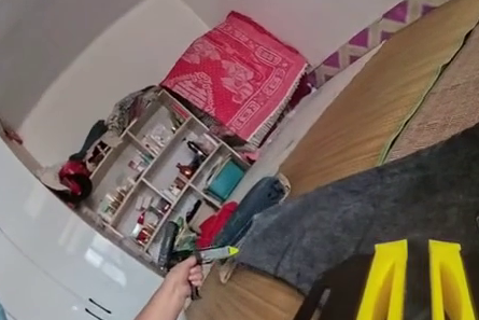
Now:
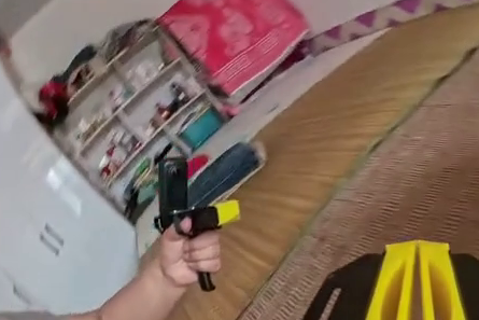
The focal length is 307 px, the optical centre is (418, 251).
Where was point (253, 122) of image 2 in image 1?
[273, 160]
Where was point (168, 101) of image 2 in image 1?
[188, 160]
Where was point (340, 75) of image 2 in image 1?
[347, 95]
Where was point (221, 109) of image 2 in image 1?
[241, 157]
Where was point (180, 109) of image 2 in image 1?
[201, 165]
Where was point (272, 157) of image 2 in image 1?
[296, 183]
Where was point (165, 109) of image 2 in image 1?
[186, 168]
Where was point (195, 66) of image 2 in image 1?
[206, 121]
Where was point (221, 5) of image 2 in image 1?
[218, 59]
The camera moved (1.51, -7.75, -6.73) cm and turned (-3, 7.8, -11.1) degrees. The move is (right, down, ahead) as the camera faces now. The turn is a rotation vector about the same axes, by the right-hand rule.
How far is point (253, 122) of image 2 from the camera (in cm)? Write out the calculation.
In image 1: (273, 160)
Lens distortion: too large to triangulate
Estimated depth ≈ 226.2 cm
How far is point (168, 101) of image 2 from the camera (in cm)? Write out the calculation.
In image 1: (188, 160)
Lens distortion: too large to triangulate
Estimated depth ≈ 272.7 cm
